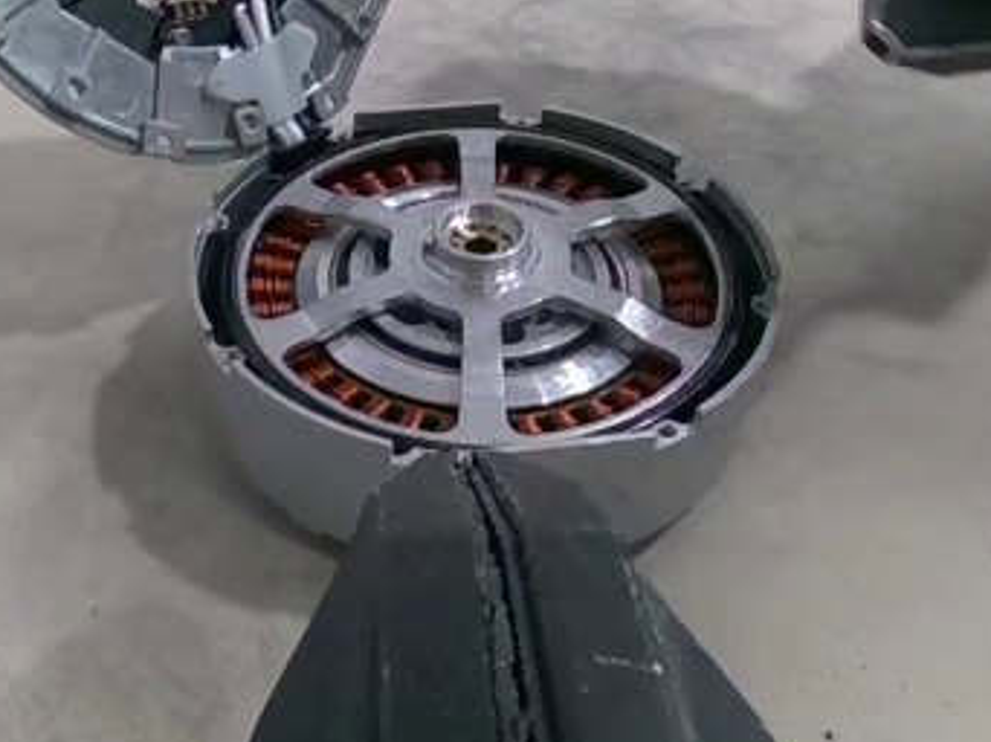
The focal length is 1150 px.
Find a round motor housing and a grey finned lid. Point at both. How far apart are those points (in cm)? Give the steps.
Round motor housing: pixel (462, 276), depth ≈ 18.3 cm
Grey finned lid: pixel (198, 102), depth ≈ 19.9 cm
Difference in the image plane ≈ 5.5 cm
Depth difference = 19.9 − 18.3 = 1.6 cm
Distance = √(difference in the image plane² + depth difference²) = √(5.5² + 1.6²) = 5.7 cm
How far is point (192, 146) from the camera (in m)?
0.199
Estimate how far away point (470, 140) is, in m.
0.211
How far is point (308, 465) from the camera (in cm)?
16.6
